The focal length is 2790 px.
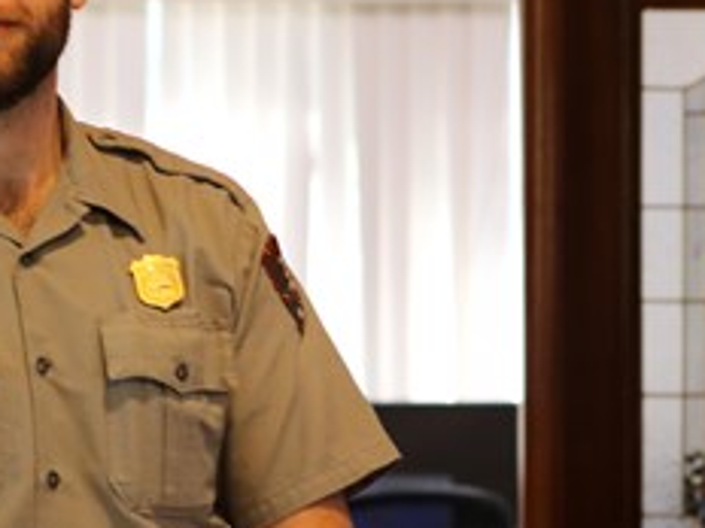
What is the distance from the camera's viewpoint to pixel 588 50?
177 inches

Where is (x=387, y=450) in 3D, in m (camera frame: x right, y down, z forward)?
(0.03, 0.17, 2.51)

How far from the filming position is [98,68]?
32.9ft

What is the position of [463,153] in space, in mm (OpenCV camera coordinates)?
(398, -400, 10146)

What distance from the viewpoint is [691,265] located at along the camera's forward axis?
454 cm

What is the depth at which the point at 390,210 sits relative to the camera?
33.2 feet

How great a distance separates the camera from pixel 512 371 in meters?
10.1

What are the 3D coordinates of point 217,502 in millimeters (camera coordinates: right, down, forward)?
(-123, 218, 2540)

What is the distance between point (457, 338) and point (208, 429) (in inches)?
301

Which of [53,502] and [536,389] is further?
[536,389]

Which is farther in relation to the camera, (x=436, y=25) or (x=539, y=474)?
(x=436, y=25)

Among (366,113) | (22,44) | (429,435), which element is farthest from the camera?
(366,113)

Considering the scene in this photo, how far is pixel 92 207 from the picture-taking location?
248 centimetres

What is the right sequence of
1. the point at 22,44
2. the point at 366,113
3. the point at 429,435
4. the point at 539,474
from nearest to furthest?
the point at 22,44 < the point at 539,474 < the point at 429,435 < the point at 366,113

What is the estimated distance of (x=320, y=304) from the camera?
1004cm

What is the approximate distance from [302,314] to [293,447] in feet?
0.47

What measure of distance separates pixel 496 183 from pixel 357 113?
57cm

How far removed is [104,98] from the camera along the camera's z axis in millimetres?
10043

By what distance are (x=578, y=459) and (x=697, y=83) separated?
2.09 ft

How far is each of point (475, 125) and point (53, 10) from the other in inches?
308

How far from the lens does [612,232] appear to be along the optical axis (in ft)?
14.7

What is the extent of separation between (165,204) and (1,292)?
19 centimetres

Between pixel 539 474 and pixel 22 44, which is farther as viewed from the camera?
pixel 539 474
